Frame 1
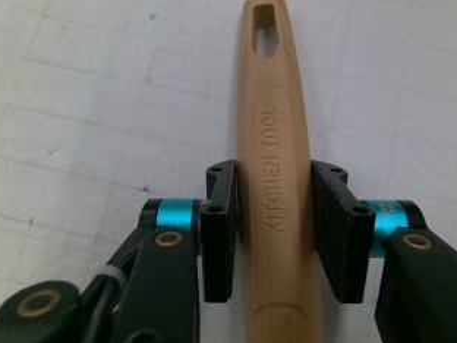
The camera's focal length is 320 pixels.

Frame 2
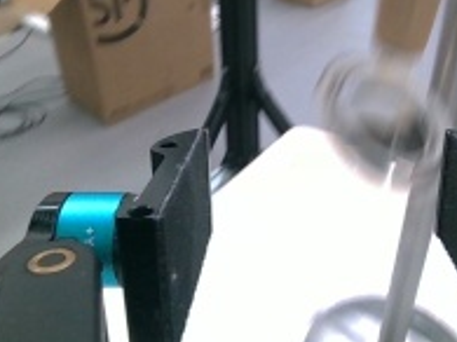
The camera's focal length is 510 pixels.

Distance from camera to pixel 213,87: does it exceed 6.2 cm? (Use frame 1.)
yes
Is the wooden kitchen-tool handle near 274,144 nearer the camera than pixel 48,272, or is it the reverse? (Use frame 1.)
The wooden kitchen-tool handle near 274,144 is closer to the camera.
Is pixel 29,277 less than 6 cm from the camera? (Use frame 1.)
no
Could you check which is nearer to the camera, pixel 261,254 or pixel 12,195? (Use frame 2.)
Going with pixel 261,254.
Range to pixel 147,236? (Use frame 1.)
The camera is 6.7 cm from pixel 147,236.
